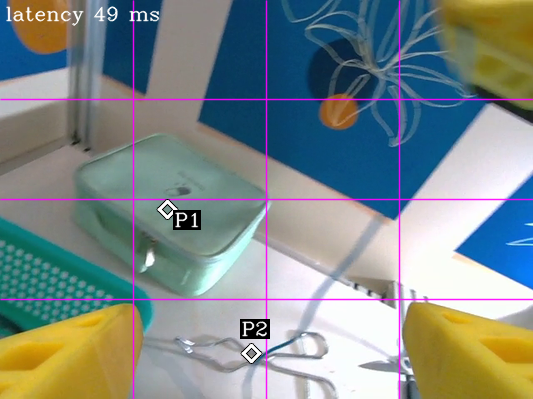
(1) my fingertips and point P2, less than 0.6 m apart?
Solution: Yes.
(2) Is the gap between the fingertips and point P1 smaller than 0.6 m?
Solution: Yes.
